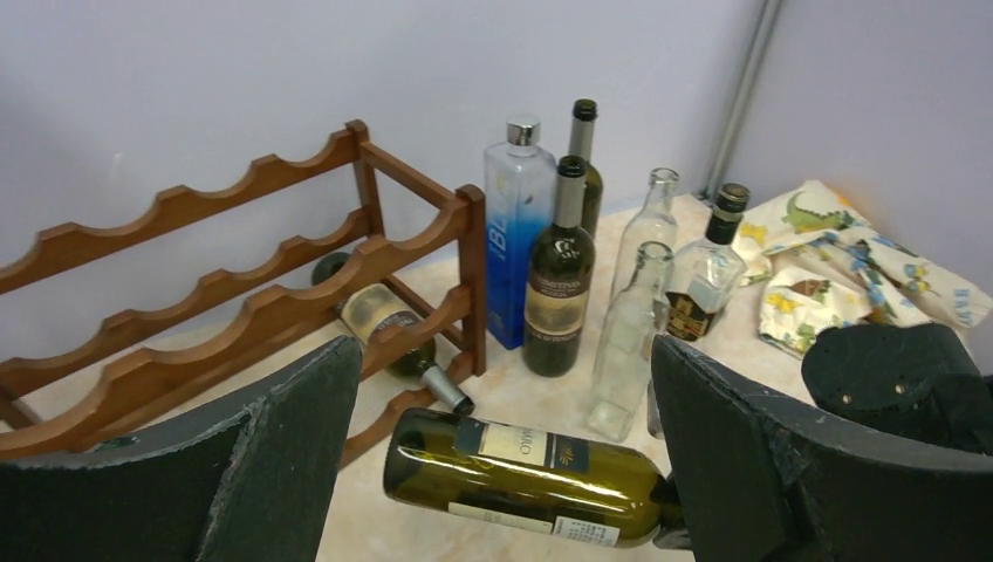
Operator: What is the lateral distance, with direction, from the gripper tips to the wine rack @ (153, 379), in cm? Roughly is fine. Use signs: + is right.
Robot: -24
Operator: Determine if the end effector, advanced 20 cm along its pointing direction, would still be short of the wine rack. Answer yes or no.
Robot: no
Operator: How far is the labelled bottle @ (519, 163) from the end of the gripper fingers, in cm? Roughly is fine.
Robot: 39
